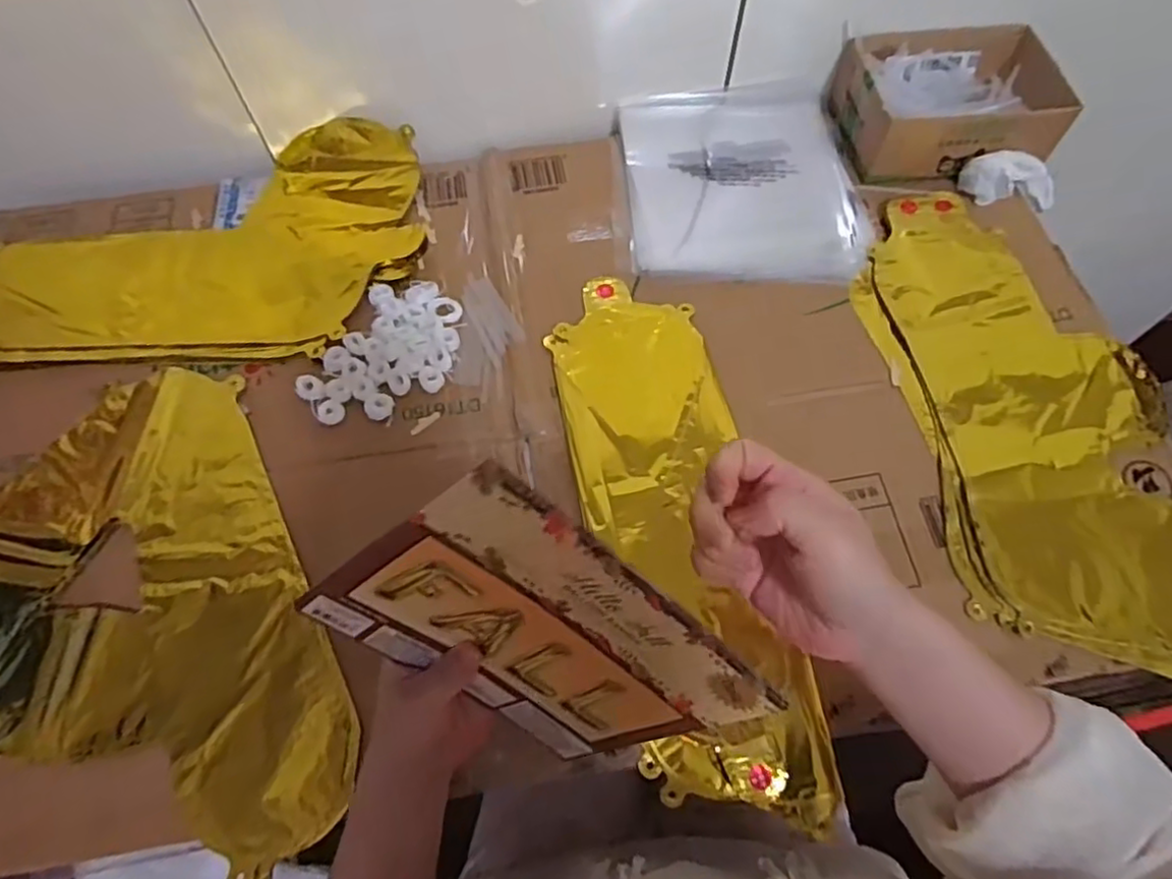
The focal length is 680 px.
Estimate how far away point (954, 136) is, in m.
0.62
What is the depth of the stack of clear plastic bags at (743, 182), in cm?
64.8
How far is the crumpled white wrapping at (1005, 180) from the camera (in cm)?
64.4
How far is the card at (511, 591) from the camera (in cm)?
34.3
